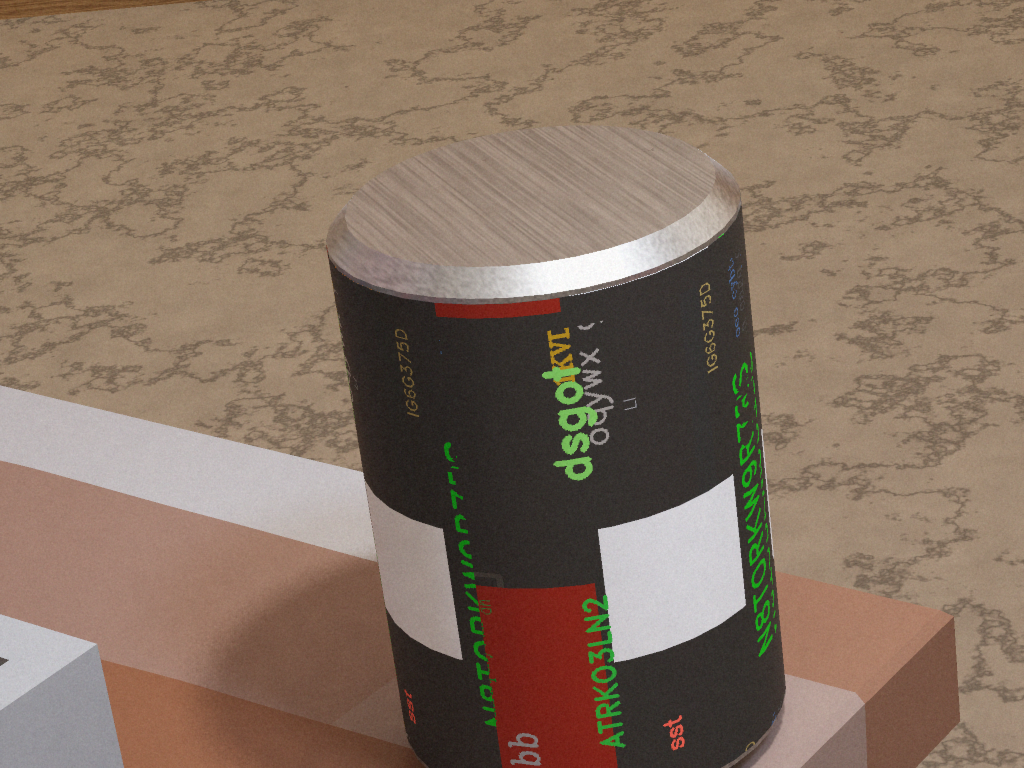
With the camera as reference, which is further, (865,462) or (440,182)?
(865,462)

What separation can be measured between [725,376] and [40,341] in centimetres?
240.9

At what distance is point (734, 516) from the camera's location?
481 mm

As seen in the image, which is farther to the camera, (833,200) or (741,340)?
(833,200)

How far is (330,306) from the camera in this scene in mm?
2810

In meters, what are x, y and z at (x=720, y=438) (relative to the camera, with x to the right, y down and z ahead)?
(0.036, 0.010, 0.472)

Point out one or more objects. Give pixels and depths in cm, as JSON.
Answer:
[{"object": "can", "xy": [564, 450], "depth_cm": 45.8}]

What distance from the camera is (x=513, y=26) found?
359.4 centimetres

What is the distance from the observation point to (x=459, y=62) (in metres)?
3.485

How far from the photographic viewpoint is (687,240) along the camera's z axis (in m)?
0.456

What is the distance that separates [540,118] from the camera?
10.676 feet

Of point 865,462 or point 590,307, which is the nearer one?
point 590,307

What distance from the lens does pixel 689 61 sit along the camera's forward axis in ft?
11.081

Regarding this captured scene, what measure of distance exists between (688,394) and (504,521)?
0.039m

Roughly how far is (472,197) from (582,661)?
0.277 ft

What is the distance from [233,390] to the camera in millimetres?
2649

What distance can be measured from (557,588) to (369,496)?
43mm

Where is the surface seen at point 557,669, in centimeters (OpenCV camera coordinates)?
(0.8, 5.0, 47.7)
